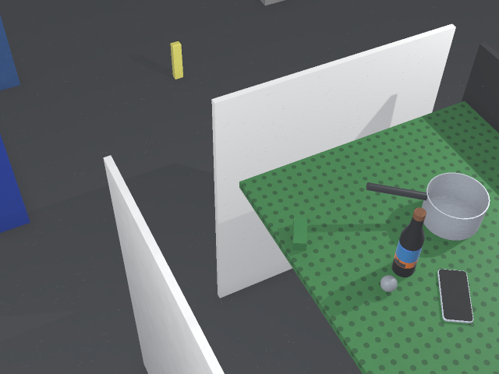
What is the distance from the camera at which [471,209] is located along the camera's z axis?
2001 millimetres

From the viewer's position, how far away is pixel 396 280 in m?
1.805

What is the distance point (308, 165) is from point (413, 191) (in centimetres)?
34.4

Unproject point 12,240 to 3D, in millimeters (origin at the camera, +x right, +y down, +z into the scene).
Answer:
(-989, 222, 2925)

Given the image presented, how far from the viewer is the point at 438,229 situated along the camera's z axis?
1.922 m

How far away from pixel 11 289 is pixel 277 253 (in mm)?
1058

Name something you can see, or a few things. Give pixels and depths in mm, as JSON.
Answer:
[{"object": "pot", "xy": [451, 201], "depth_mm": 2021}, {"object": "phone", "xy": [454, 296], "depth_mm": 1799}]

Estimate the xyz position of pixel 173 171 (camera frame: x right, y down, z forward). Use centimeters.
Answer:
(-34.7, -6.9, 320.3)

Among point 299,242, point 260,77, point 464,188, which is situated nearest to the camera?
point 299,242

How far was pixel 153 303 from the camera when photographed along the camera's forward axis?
180.0 cm

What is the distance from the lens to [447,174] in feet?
6.470

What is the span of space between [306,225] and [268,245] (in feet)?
2.448

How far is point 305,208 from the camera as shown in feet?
6.561

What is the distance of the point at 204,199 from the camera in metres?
3.096

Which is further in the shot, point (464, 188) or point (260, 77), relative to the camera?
point (260, 77)

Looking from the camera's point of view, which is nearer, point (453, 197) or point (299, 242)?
point (299, 242)

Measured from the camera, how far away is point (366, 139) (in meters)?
2.194

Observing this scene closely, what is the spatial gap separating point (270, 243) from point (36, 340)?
0.943 metres
